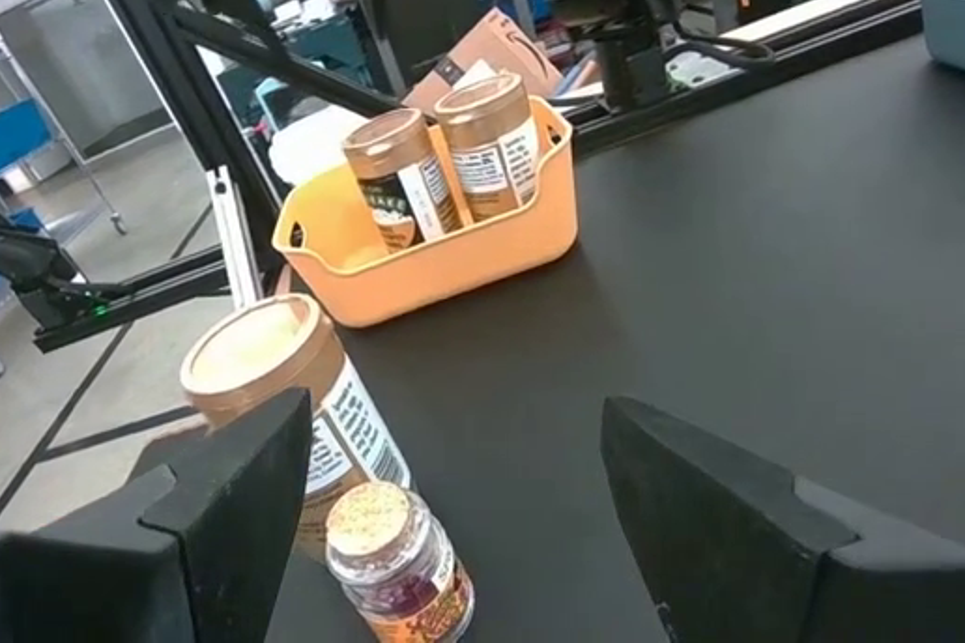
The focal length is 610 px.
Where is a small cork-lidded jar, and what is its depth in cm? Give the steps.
Location: (393, 550)
Edge pixels: (348, 599), (448, 537)
Span in pixels = sqrt((448 - 348)**2 + (599 - 537)**2) = 118 px
Actual span ~ 4.0 cm
Distance from the camera = focal length * actual span / span in pixels = 610 * 4.0 / 118 = 20.7 cm
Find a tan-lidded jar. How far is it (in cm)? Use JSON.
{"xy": [272, 374], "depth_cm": 20.9}
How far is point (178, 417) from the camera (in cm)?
204.7
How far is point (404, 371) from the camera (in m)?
0.369
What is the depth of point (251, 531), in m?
0.075
